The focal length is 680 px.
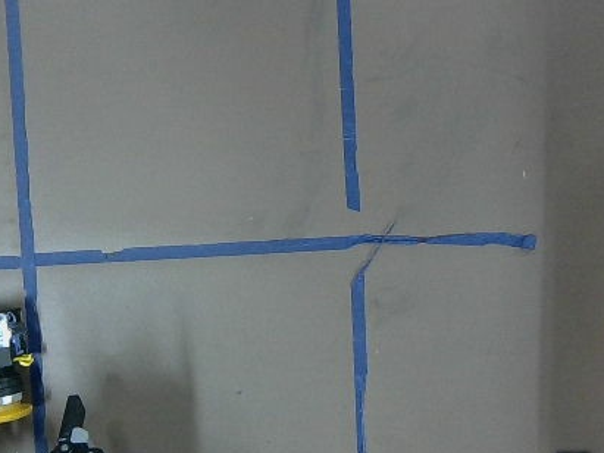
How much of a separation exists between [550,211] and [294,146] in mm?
198

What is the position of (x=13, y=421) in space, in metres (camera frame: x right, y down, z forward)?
(-0.217, 0.147, 0.511)

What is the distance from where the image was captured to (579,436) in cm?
52.4

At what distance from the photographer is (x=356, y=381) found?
20.33 inches

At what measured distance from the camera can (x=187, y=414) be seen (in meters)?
0.514

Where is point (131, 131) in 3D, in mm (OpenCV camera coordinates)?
(-126, -70, 502)

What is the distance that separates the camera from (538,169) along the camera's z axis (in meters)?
0.514

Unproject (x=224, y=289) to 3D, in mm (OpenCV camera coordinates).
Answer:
(-58, 47, 510)

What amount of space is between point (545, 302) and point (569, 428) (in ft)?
0.325

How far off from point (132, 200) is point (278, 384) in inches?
6.91

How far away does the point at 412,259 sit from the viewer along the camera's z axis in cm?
51.4

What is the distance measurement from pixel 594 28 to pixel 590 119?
0.067 metres

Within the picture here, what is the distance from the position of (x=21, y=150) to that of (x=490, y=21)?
0.359 meters

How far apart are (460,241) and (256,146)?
0.169 meters

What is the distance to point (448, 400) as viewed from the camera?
520mm

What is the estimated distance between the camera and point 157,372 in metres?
0.512

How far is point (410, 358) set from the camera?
20.36 inches

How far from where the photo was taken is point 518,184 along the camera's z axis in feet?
1.685
